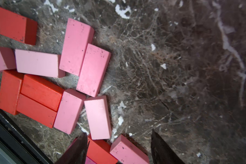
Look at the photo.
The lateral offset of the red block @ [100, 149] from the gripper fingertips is 2.9 centimetres left.
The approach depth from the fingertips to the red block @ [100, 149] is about 2.4 centimetres.
